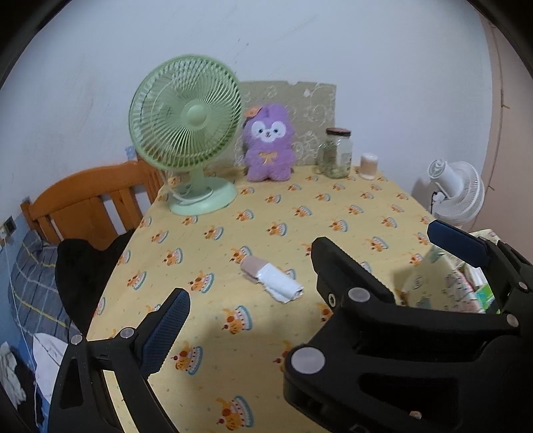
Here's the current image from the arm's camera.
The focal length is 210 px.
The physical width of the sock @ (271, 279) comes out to 3 cm.
